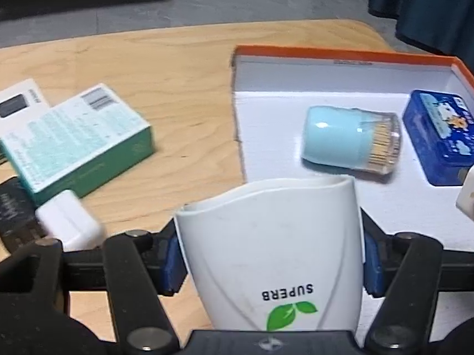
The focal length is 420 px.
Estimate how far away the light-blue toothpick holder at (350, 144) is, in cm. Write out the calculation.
Actual size: about 7.4 cm
Opposite edges: (302, 134), (400, 148)
Apparent size = sqrt((400 - 302)^2 + (148 - 134)^2) = 99 px
Distance = focal length * actual size / apparent size = 420 * 7.4 / 99 = 31.4 cm
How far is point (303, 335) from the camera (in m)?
0.060
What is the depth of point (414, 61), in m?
0.392
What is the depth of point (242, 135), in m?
0.341
